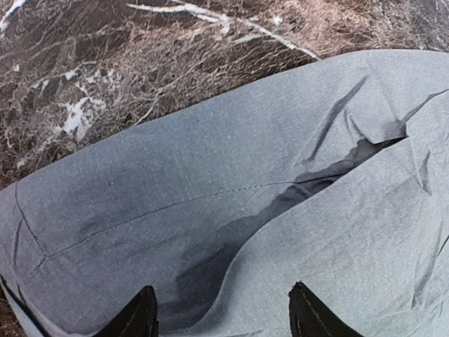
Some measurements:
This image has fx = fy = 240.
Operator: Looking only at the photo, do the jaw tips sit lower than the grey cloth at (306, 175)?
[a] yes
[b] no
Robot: [a]
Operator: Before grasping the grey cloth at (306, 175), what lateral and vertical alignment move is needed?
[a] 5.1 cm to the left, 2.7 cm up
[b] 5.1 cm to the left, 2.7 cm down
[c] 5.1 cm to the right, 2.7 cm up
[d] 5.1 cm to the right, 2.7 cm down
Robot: [c]
